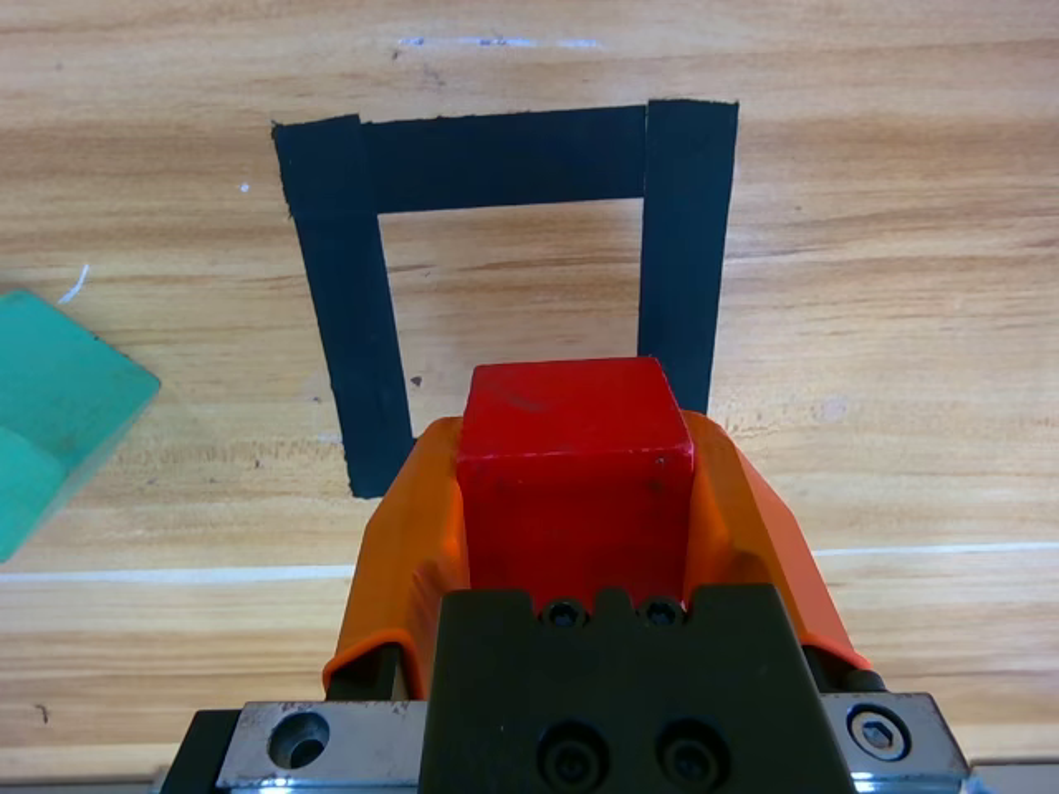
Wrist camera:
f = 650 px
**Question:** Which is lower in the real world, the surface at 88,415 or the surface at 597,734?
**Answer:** the surface at 88,415

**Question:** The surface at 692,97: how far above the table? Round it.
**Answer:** 0 inches

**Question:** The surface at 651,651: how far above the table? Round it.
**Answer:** 4 inches

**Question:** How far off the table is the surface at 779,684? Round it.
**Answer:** 4 inches

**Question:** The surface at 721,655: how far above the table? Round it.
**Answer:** 4 inches

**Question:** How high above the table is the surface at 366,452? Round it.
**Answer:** 0 inches

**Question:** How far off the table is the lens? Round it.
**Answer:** 6 inches

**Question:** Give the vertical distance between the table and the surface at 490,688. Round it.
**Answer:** 4 inches

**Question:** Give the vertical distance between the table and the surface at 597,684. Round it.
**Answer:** 4 inches

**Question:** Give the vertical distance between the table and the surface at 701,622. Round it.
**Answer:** 4 inches

